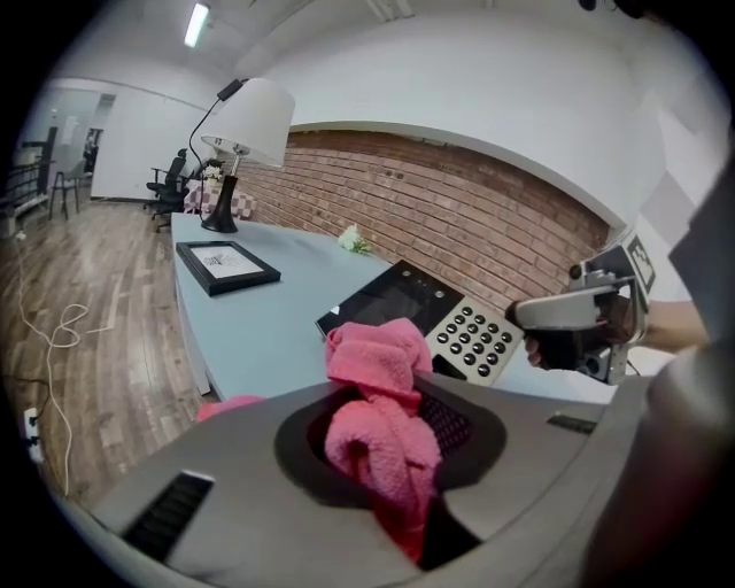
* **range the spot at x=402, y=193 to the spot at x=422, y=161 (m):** 0.197
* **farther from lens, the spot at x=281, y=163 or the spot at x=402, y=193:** spot at x=402, y=193
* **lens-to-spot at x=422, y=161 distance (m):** 0.735
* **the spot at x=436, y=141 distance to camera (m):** 0.684
